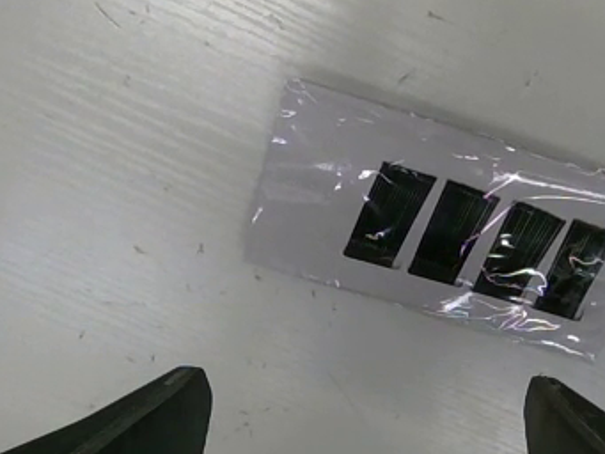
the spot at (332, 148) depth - 11.5 inches.
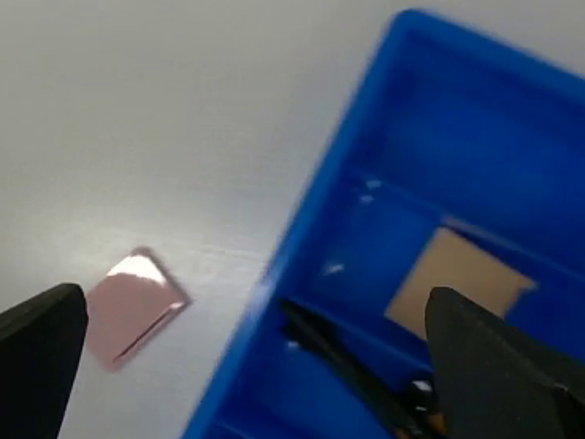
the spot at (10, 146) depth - 17.6 inches.
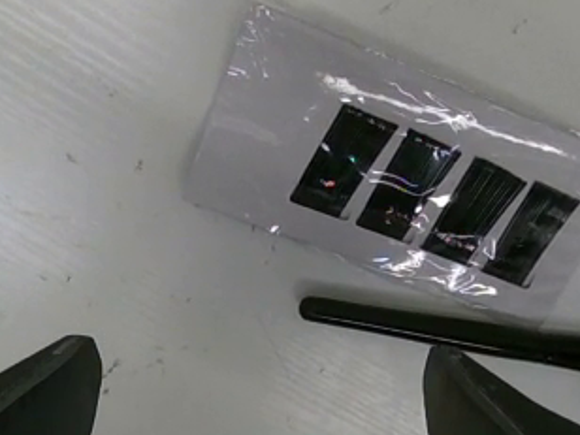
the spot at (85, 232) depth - 11.7 inches.
